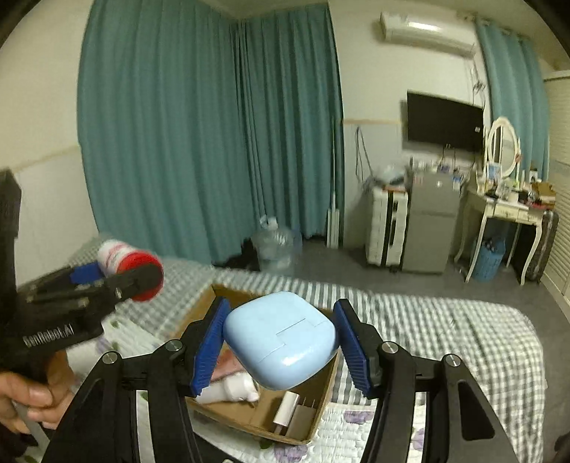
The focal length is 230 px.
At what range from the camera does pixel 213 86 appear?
151.7 centimetres

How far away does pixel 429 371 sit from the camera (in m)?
0.060

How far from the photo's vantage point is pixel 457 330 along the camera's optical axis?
12.86 inches

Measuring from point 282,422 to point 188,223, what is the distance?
1.436 m

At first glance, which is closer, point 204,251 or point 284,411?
point 284,411

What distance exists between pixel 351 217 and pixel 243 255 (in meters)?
1.058

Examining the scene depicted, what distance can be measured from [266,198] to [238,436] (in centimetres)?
219.3

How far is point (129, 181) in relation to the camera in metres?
1.010

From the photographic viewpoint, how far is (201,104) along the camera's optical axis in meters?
1.418

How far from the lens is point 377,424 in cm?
4.3

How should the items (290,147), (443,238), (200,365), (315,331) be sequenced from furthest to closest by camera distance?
(290,147) → (443,238) → (315,331) → (200,365)

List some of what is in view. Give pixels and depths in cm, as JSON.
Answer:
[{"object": "grey checked blanket", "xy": [449, 327], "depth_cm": 34.2}, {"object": "light blue rounded case", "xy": [280, 338], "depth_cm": 8.9}, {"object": "floral quilt", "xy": [356, 431], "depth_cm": 21.6}]

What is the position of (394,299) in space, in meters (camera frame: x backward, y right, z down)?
(-0.450, 0.243, 0.149)

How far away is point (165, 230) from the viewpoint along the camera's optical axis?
51.20 inches

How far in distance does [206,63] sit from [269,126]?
0.865m

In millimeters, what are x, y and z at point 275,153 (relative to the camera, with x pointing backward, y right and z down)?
(-2117, -88, -753)

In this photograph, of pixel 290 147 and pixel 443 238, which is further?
pixel 290 147

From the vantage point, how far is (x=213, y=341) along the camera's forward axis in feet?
0.286
